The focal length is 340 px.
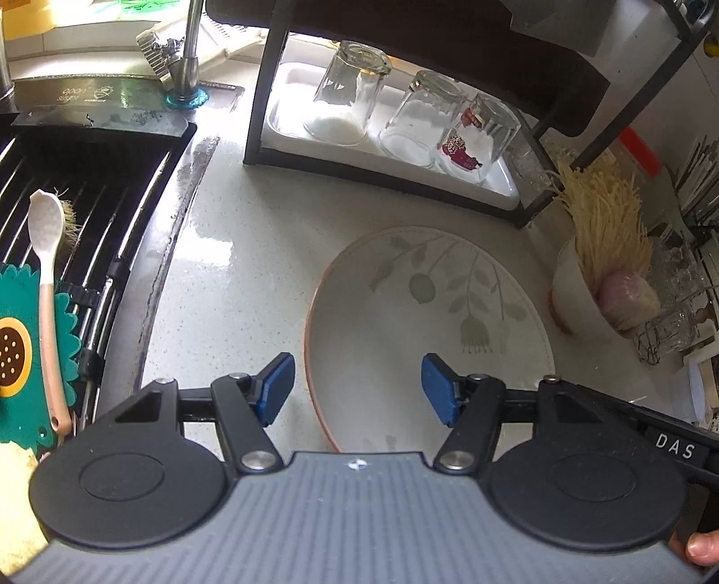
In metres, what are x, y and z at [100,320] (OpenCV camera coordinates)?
(-0.163, 0.023, 0.166)

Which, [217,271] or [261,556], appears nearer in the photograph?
[261,556]

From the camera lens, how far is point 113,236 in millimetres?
245

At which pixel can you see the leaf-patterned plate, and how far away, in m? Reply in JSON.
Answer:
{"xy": [432, 324], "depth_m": 0.235}

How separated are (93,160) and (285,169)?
198mm

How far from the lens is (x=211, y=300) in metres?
0.190

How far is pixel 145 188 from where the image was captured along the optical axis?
21.9cm

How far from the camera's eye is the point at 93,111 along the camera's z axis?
0.716ft

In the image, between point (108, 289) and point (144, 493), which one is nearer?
point (144, 493)

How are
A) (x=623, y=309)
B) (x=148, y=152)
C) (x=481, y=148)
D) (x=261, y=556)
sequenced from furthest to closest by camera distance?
1. (x=481, y=148)
2. (x=148, y=152)
3. (x=623, y=309)
4. (x=261, y=556)

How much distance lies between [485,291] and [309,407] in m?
0.157

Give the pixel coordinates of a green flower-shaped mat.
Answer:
(27, 351)

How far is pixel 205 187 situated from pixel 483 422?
9.21 inches

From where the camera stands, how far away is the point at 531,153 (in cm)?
32.2

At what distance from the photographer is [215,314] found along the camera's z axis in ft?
0.615

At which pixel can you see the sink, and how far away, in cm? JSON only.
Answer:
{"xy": [81, 225], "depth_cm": 23.7}

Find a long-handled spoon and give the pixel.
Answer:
[47,288]

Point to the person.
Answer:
(701, 548)

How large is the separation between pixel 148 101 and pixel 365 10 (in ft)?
0.715

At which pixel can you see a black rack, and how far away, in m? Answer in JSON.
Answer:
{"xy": [391, 175], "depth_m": 0.283}

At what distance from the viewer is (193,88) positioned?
0.254 meters

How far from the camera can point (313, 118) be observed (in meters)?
0.277

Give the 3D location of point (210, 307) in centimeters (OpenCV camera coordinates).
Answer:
(-8.8, 1.5, 18.8)
